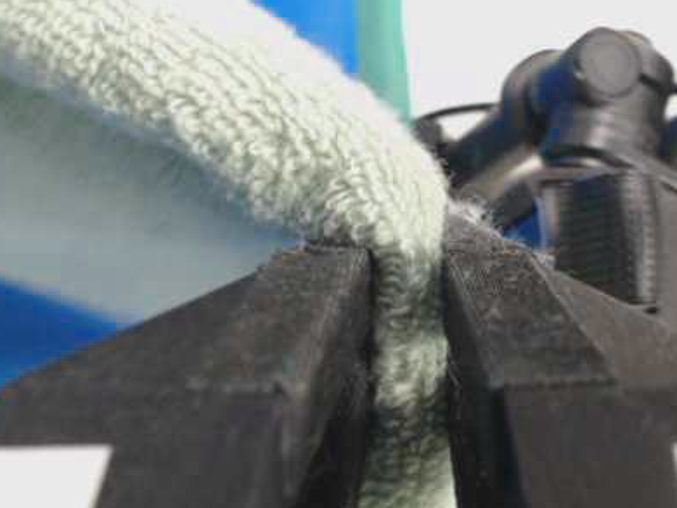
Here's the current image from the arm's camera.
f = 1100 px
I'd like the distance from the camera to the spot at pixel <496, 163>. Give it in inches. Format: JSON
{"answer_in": 16.2}
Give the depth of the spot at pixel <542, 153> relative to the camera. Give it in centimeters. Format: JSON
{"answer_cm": 36.3}
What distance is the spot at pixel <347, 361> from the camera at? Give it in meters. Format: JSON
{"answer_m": 0.123}
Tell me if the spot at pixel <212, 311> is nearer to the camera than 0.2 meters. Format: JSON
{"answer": true}
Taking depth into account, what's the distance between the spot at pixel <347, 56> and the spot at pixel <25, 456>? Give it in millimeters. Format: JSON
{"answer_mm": 386}
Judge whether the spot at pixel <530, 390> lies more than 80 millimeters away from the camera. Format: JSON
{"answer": true}
